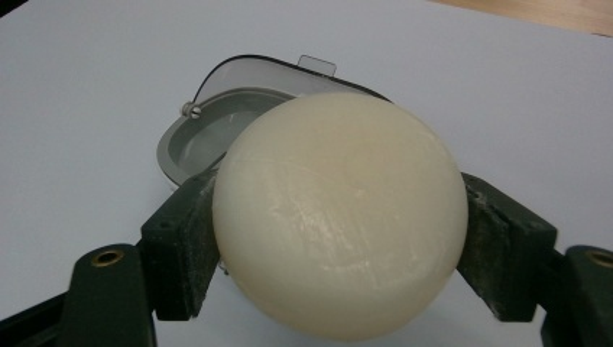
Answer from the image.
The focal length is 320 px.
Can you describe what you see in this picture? A dark two-fingered gripper holds a smooth, rounded cream-white object in front of an open grey container with a see-through lid on a pale surface.
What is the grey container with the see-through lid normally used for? Holding or storing something small
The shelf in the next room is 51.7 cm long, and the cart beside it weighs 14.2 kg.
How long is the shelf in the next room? The shelf in the next room is 51.7 cm long.
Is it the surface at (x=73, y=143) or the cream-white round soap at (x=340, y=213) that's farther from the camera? The surface at (x=73, y=143)
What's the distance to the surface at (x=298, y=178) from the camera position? Approximately 2.6 inches
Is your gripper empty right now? No, a rounded cream-white object is held between the gripper's fingers.
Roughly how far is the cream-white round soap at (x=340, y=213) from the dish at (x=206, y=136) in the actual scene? Approximately 5.4 inches
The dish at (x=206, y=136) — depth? Approximately 7.1 inches
